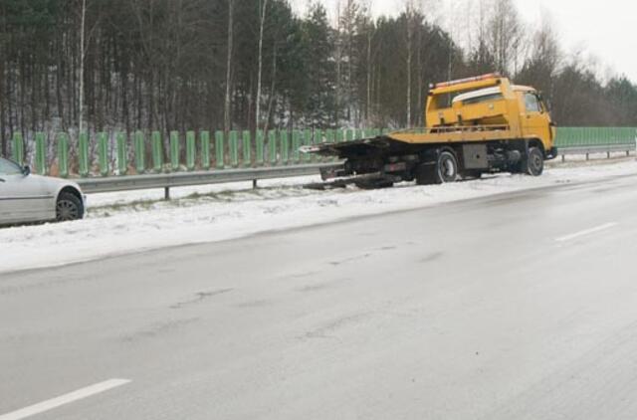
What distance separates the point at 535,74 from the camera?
69625 mm

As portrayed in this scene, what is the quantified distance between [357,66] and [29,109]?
2657 cm

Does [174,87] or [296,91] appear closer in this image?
[174,87]

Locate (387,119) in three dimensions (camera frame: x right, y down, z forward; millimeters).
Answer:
(5773, -7518, 65562)

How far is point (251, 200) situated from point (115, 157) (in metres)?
6.69

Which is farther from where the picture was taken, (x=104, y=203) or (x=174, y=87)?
(x=174, y=87)

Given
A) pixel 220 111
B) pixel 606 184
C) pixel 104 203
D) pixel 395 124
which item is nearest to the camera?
pixel 104 203

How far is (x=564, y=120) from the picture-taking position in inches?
3093

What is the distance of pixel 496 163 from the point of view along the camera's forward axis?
2448 centimetres

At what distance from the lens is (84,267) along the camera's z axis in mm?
9289

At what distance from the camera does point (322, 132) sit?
2805cm

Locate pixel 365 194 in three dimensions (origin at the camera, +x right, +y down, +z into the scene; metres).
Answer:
(1.15, -0.37, 19.06)

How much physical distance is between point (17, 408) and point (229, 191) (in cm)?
1635

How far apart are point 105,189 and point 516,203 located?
8.95 m

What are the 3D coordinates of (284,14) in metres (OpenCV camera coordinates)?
(-2.34, -13.32, 53.50)

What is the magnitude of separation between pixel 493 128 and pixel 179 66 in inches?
1008

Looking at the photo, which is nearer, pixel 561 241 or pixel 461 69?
pixel 561 241

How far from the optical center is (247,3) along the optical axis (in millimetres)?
50750

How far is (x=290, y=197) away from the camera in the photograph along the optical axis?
19.4m

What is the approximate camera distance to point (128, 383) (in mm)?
4672

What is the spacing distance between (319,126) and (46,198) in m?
48.9

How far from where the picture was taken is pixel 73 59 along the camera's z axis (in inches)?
2074

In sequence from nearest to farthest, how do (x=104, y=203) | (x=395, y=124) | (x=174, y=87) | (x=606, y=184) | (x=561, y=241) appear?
(x=561, y=241) → (x=104, y=203) → (x=606, y=184) → (x=174, y=87) → (x=395, y=124)
